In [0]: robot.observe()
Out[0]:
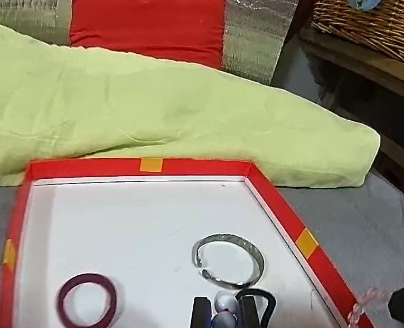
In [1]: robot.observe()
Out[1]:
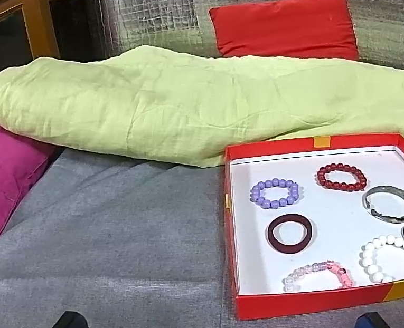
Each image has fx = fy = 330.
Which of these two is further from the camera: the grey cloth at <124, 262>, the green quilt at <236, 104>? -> the green quilt
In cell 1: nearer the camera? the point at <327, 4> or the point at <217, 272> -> the point at <217, 272>
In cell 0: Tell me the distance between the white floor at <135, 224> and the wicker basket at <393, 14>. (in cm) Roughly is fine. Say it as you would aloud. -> sixty-seven centimetres
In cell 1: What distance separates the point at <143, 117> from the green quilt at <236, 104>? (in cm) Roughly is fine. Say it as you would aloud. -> thirteen centimetres
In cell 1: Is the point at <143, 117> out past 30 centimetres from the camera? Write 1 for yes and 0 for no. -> 1
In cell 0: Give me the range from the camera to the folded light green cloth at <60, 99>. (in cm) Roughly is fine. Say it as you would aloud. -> thirty-four centimetres
